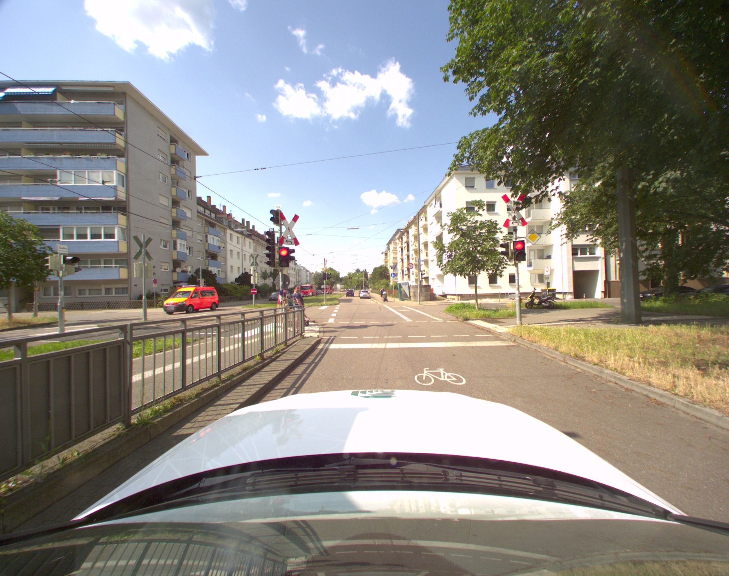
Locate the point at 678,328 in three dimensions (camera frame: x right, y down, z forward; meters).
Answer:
(7.59, 1.03, 6.70)

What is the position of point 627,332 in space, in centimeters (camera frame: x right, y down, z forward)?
(619, 110, 656)

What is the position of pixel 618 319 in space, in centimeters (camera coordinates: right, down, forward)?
(875, 116, 960)

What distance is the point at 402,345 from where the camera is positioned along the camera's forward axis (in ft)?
23.2

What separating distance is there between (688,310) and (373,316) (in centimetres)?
1278

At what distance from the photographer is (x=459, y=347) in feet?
21.9

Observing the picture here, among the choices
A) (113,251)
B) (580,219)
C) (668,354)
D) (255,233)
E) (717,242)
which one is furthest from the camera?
(255,233)

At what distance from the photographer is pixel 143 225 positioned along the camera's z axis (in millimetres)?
30453

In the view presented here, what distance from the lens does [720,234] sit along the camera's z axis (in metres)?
9.06

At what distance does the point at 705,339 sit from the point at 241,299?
48521 millimetres

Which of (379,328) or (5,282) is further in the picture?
(5,282)

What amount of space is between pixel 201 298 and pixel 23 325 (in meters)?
9.47

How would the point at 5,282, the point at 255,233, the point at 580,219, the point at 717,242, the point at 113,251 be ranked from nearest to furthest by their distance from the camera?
the point at 717,242 < the point at 580,219 < the point at 5,282 < the point at 113,251 < the point at 255,233

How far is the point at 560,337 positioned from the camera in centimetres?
627

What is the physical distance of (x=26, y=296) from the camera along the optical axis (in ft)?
94.4

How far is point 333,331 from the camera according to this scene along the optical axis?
979cm

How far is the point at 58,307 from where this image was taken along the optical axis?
92.3 ft

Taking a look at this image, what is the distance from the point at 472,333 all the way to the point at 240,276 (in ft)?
166

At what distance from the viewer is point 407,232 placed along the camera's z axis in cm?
6198

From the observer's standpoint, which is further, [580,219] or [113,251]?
[113,251]

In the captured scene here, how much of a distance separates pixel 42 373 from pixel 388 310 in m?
16.2

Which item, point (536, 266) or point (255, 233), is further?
point (255, 233)

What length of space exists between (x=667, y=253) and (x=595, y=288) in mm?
22465
